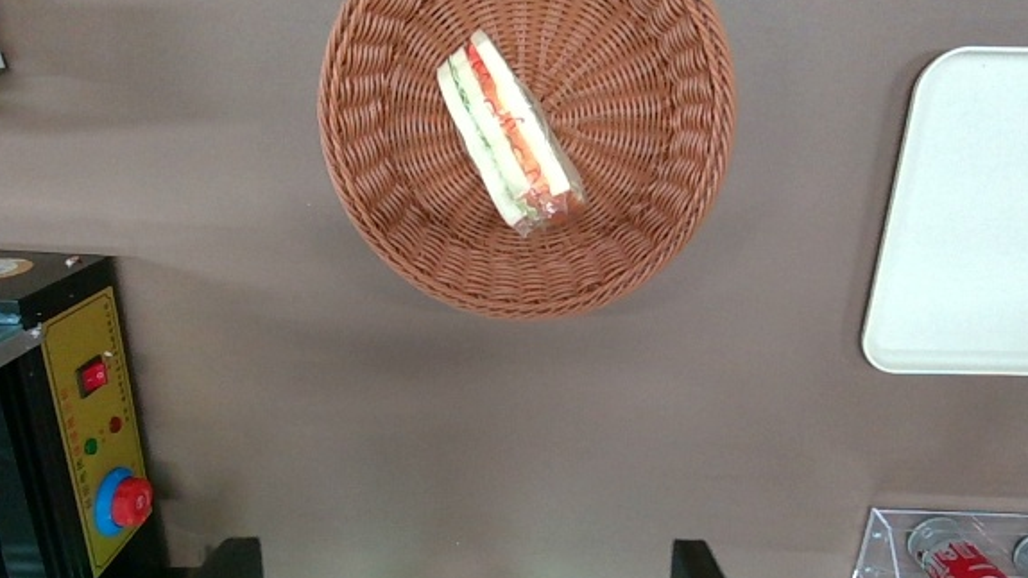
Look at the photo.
(1) Let me know the depth of the basket. Use inches. A rough figure will do.
Solution: 21in
(2) will need to grip the sandwich, how wide is it
Use inches. A rough figure will do.
Solution: 2in
(3) depth from camera for the sandwich
Use inches. A rough figure will do.
Solution: 18in
